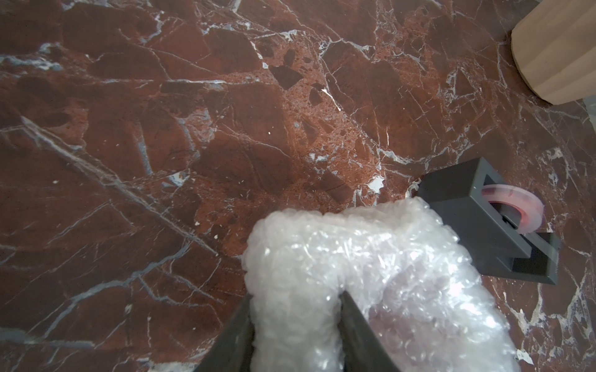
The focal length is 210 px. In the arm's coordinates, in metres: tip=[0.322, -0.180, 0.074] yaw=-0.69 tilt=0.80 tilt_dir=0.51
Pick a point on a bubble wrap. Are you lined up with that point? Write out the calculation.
Bubble wrap: at (456, 321)
Going straight down, the gripper lands at: (296, 303)
Offset right in the picture: about 0.067 m
Offset up in the picture: about -0.007 m
Picture right, in the arm's axes = (cos(yaw), sin(yaw)) = (cos(-0.69), sin(-0.69)) = (0.771, -0.637)
Picture up, in the arm's axes = (-sin(yaw), cos(yaw)) = (0.637, 0.771)
Move = offset right * picture right + offset up * picture up = 0.067 * (0.771, -0.637) + (-0.007) * (0.637, 0.771) = (0.047, -0.048) m
Target = tip + move = (0.322, -0.180) + (0.047, -0.048) = (0.369, -0.228) m
Length of the move = sqrt(0.047^2 + (-0.048)^2) = 0.067 m
Lined up (within 0.02 m)? 0.067 >= 0.02, so no
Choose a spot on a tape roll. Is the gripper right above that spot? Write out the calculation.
Tape roll: at (506, 194)
Going straight down, the gripper lands at: (296, 303)
Offset right in the picture: about 0.183 m
Offset up in the picture: about 0.061 m
Picture right, in the arm's axes = (cos(yaw), sin(yaw)) = (cos(-0.69), sin(-0.69)) = (0.771, -0.637)
Picture up, in the arm's axes = (-sin(yaw), cos(yaw)) = (0.637, 0.771)
Move = offset right * picture right + offset up * picture up = 0.183 * (0.771, -0.637) + 0.061 * (0.637, 0.771) = (0.180, -0.070) m
Target = tip + move = (0.322, -0.180) + (0.180, -0.070) = (0.502, -0.250) m
Length of the move = sqrt(0.180^2 + (-0.070)^2) = 0.193 m
Lined up (within 0.02 m)? 0.193 >= 0.02, so no
